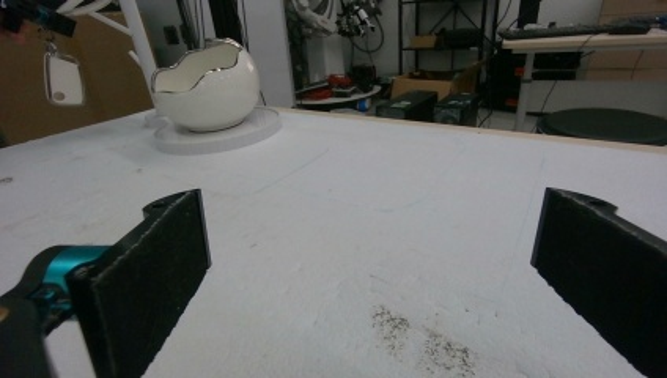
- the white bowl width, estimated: 0.134 m
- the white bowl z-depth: 0.387 m
